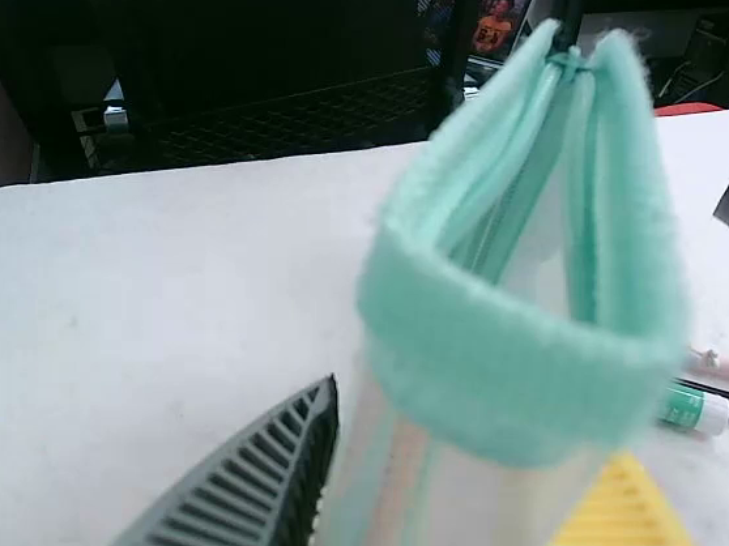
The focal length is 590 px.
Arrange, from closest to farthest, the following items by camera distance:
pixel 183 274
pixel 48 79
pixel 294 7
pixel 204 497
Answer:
1. pixel 204 497
2. pixel 183 274
3. pixel 294 7
4. pixel 48 79

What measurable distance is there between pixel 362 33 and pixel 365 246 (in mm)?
382

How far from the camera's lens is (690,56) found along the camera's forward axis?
1.81 meters

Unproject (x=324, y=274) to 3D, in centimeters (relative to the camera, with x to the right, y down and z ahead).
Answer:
(-2.5, 0.1, 37.1)

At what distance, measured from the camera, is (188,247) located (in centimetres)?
38.7

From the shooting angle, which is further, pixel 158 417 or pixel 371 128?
pixel 371 128

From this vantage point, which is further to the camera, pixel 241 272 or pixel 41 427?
pixel 241 272

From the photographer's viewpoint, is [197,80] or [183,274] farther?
[197,80]

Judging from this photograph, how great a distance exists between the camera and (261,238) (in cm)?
39.6

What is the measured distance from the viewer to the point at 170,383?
303 mm

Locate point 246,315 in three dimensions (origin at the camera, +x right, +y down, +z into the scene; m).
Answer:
(-0.068, 0.025, 0.342)

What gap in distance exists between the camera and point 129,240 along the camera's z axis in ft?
1.28

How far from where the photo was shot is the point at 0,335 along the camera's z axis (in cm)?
32.5

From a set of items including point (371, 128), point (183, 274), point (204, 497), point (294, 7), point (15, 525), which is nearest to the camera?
point (204, 497)

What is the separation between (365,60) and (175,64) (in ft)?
0.70

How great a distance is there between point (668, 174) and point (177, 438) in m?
0.41

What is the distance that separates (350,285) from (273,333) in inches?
2.34

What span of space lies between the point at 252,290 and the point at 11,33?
1.09m

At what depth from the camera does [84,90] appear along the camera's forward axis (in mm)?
1285

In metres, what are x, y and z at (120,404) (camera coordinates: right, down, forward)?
(-0.120, 0.065, 0.292)

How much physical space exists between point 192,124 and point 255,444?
64.3 centimetres

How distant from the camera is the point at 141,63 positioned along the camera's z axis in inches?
25.20

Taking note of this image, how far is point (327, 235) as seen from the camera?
1.315ft
